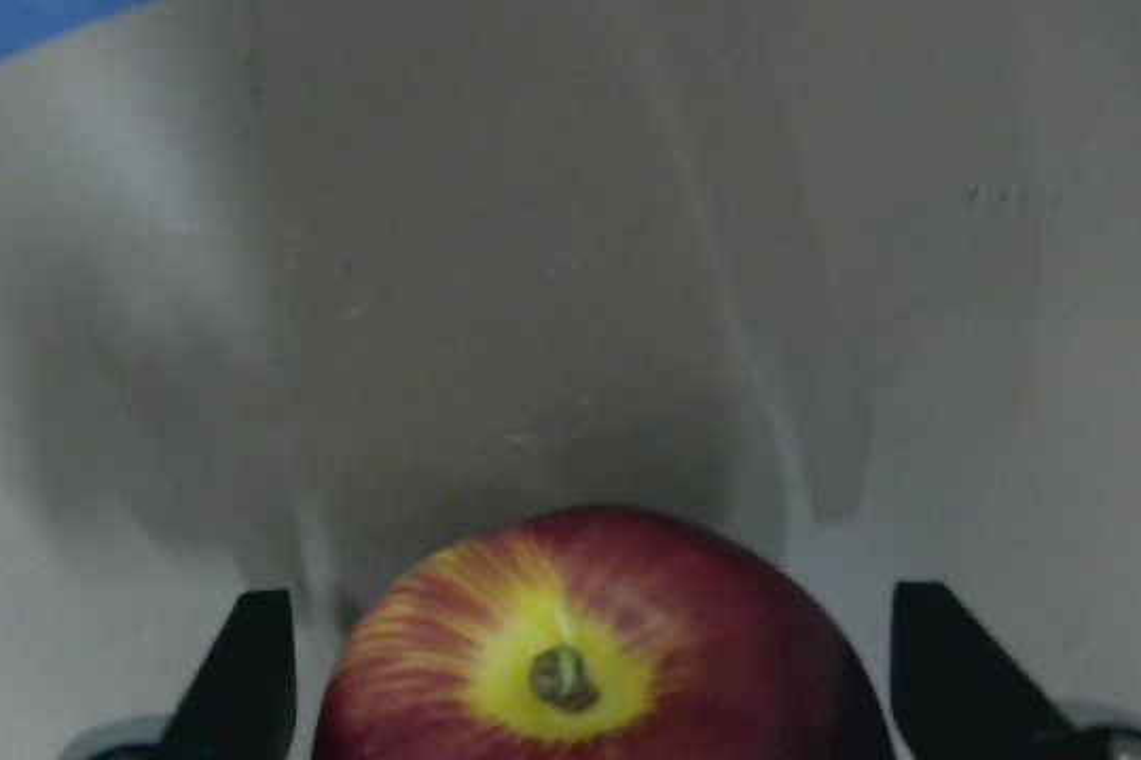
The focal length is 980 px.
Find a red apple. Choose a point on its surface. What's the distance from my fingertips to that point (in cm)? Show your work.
Where the fingertips would meet: at (585, 608), depth ≈ 16.0 cm
Red apple: at (591, 631), depth ≈ 11.2 cm
Ahead = object depth - fingertip depth = 11.2 - 16.0 = -4.8 cm
Right of the fingertips ≈ -0.3 cm
Down from the fingertips ≈ -1.5 cm
Distance = sqrt(ahead^2 + right^2 + down^2) = sqrt((-4.8)^2 + (-0.3)^2 + (-1.5)^2) = 5.0 cm
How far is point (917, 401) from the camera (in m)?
0.15
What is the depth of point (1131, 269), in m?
0.15
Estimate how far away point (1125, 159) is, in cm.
14.1
